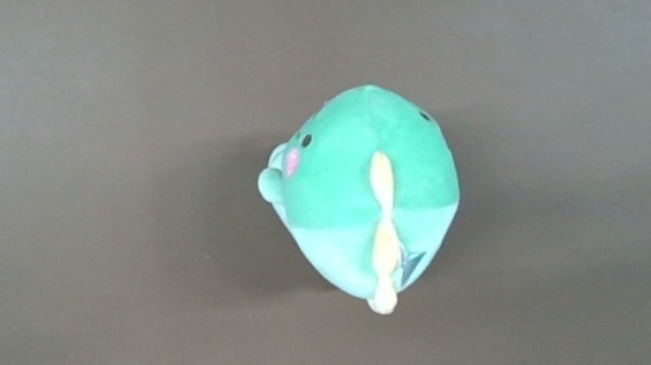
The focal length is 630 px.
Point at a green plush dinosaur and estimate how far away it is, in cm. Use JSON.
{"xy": [361, 187], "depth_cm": 34.2}
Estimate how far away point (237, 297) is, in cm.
53.7
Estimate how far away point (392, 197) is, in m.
0.337
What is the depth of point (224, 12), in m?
0.510
